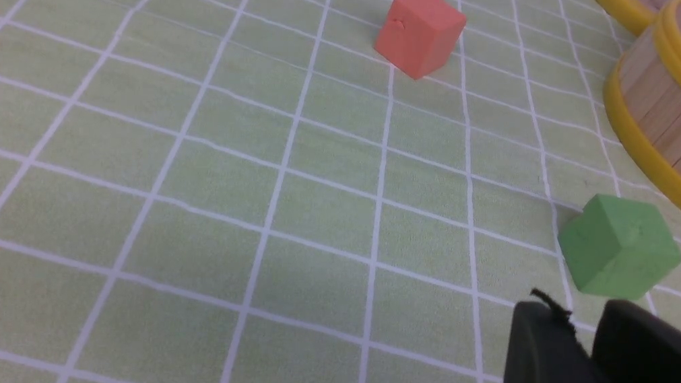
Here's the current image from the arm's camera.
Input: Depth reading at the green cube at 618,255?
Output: Approx. 27.2cm.
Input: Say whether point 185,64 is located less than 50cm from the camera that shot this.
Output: Yes.
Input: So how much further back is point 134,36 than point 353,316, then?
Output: Approx. 7.1cm.
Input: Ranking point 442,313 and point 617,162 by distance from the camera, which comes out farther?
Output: Point 617,162.
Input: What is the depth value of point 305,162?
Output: Approx. 28.8cm.
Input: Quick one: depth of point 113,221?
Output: Approx. 23.3cm.
